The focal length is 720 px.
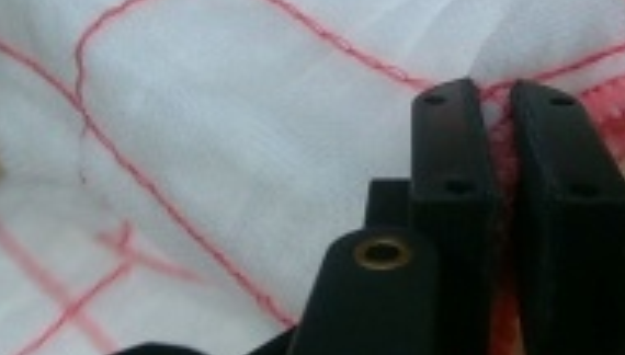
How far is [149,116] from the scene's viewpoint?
0.422 feet

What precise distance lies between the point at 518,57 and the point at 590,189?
1.58 inches

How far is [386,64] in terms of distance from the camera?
4.70 inches

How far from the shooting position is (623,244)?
72mm

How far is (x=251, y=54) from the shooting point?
0.417 feet

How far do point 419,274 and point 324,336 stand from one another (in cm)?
1.2

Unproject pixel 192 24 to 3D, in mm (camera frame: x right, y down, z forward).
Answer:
(-21, -28, 131)

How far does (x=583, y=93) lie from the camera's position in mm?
107

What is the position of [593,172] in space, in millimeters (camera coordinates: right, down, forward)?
(31, 0, 77)

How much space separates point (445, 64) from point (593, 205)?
0.048m

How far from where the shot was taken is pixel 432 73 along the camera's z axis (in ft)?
0.376

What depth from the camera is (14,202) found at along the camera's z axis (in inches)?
7.58

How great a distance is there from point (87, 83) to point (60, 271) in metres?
0.058

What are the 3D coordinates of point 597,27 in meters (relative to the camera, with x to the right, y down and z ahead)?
(0.046, -0.024, 0.108)

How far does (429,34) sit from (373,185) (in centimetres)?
3.9

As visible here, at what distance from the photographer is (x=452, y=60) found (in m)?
0.114

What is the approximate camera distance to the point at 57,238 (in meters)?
0.183
